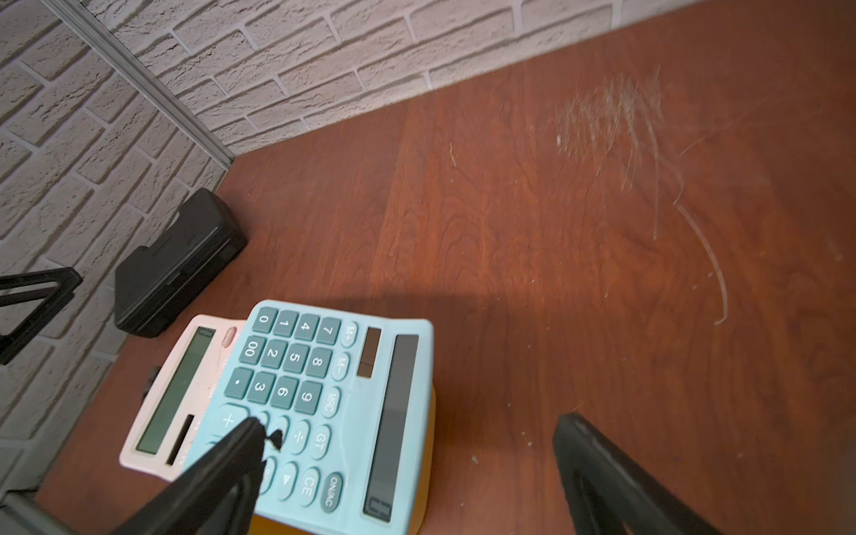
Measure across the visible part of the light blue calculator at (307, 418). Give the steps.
Actual size ≈ 14.8 cm
Endpoints: (208, 406), (427, 434)
Apparent size = √((427 - 208)² + (434 - 406)²) = 221 px
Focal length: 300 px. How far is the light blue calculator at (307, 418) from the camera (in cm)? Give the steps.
Depth = focal length · actual size / apparent size = 300 · 14.8 / 221 = 20.1 cm
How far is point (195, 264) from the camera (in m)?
0.512
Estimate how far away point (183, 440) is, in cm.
23.1
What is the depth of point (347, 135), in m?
0.615
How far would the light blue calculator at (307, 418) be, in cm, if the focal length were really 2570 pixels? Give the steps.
Depth = focal length · actual size / apparent size = 2570 · 14.8 / 221 = 172.1 cm
